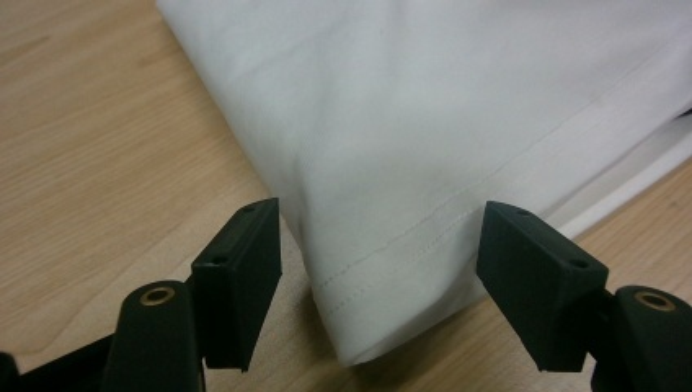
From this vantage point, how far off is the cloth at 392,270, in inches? Maybe 3.7in.
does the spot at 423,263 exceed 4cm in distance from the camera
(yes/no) yes
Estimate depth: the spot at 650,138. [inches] 4.4in or so.
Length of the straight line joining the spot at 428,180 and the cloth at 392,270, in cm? 3.0cm or so.
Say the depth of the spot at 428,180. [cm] Close to 10.6cm.
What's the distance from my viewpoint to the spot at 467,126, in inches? The depth is 4.5in.
